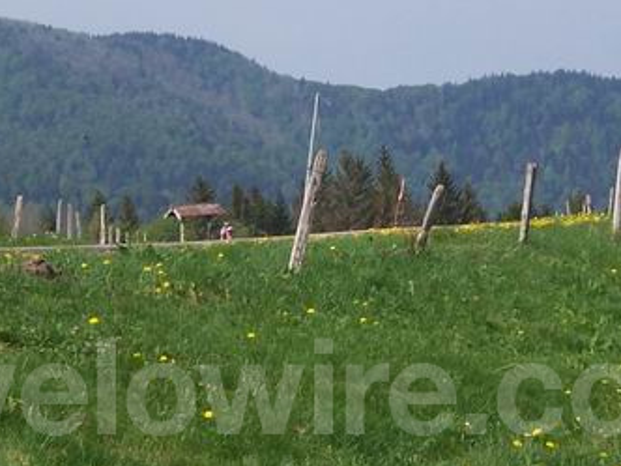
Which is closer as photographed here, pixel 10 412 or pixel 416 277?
pixel 10 412

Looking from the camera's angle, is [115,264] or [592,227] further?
[592,227]

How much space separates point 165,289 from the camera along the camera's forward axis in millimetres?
16931

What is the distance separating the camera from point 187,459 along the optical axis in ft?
36.4

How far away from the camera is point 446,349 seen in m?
15.8

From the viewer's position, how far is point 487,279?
810 inches

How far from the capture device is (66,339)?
547 inches

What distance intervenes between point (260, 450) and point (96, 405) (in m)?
1.70

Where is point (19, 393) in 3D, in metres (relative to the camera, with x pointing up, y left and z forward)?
(-1.56, 2.83, 11.85)

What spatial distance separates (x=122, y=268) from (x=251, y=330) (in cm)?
334

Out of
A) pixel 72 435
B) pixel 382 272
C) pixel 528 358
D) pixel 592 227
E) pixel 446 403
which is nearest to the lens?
pixel 72 435

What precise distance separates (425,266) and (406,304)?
281 centimetres

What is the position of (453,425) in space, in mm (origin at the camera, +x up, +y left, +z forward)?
(-2004, -1494, 12835)

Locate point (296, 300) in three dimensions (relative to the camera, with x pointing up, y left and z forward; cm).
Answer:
(-97, 21, 1766)

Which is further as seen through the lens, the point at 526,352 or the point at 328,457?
the point at 526,352

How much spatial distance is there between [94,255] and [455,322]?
19.0ft

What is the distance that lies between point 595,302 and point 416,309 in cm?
353

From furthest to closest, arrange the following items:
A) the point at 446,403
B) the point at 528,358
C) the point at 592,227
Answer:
the point at 592,227 → the point at 528,358 → the point at 446,403

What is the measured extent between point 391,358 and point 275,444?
3539mm

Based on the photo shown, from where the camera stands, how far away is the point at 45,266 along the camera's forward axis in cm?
1671

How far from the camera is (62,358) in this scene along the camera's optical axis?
13180 millimetres

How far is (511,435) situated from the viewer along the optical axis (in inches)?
501

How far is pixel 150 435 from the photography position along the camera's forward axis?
1144cm
